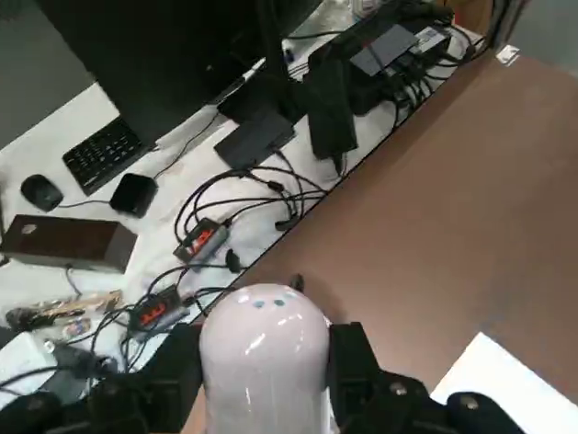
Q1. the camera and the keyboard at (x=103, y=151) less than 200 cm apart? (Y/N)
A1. Y

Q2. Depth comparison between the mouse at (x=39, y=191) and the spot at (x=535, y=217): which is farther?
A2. The mouse at (x=39, y=191) is more distant.

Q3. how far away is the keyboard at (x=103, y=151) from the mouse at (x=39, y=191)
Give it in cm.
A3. About 15.2 cm.

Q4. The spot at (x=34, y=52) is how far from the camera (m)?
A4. 0.836 m, roughly.

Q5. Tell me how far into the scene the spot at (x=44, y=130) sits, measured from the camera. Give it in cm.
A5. 89.1 cm from the camera.

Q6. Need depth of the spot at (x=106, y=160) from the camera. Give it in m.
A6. 0.781 m.

